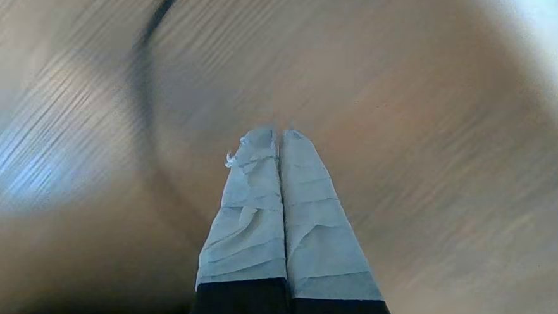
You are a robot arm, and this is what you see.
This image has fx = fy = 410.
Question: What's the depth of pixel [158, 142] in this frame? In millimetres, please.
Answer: 463

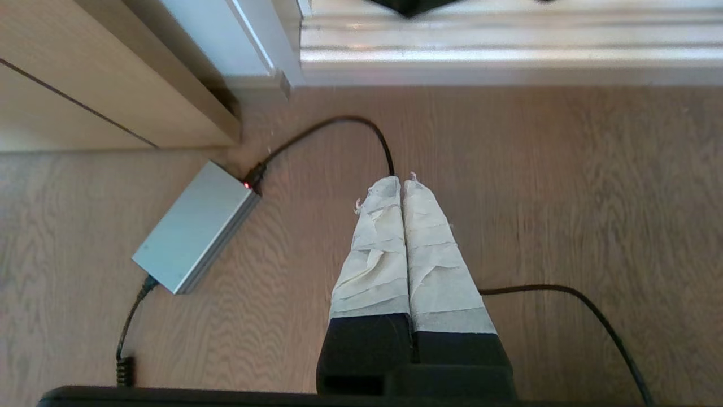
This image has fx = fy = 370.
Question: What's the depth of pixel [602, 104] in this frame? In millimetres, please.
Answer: 664

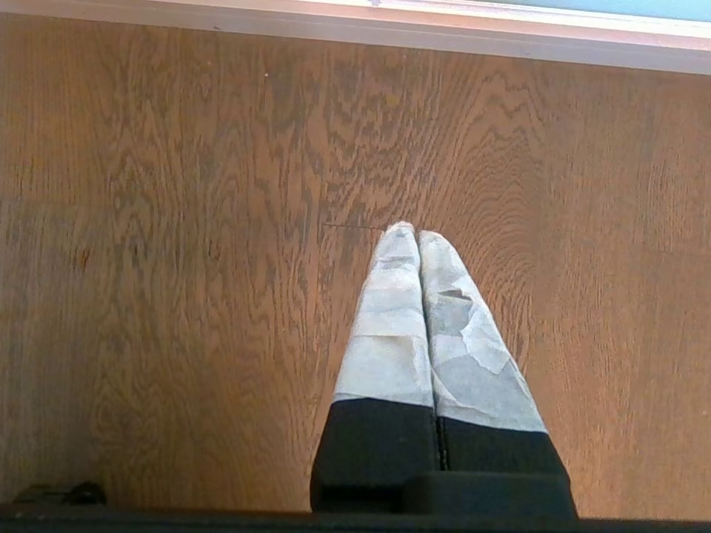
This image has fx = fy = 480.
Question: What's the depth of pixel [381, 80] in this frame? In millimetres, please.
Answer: 567

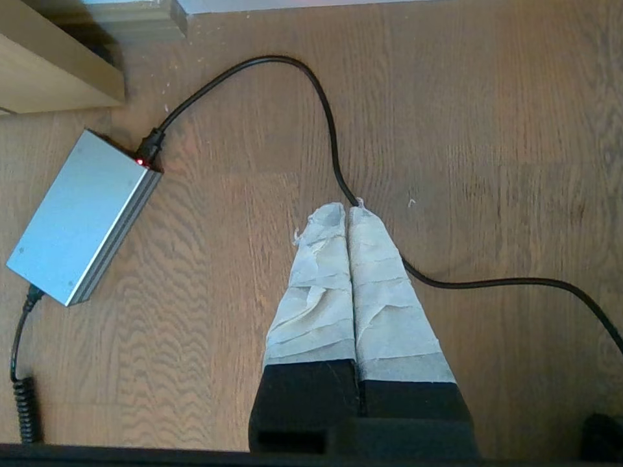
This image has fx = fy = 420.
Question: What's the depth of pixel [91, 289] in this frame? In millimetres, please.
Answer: 581

